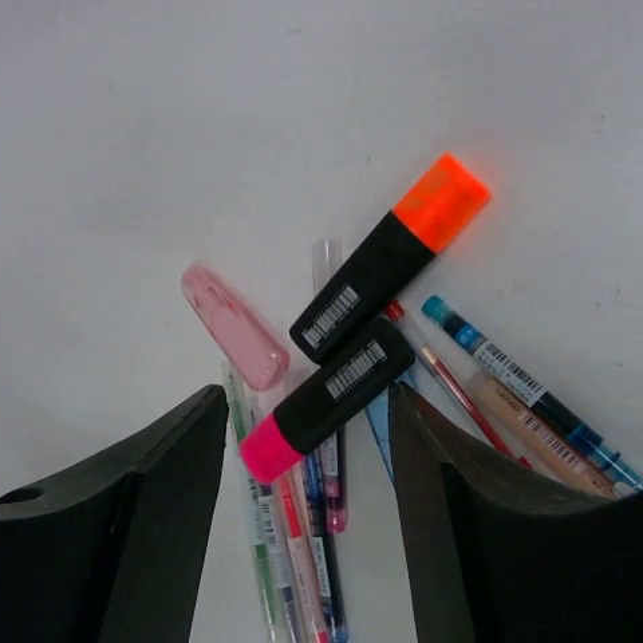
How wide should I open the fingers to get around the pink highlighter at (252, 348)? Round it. 0.03 metres
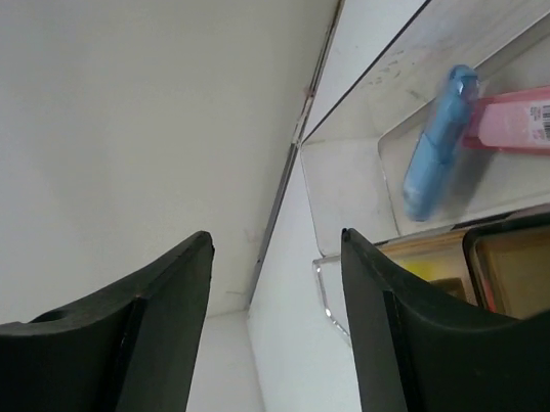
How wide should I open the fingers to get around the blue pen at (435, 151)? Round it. 0.02 metres
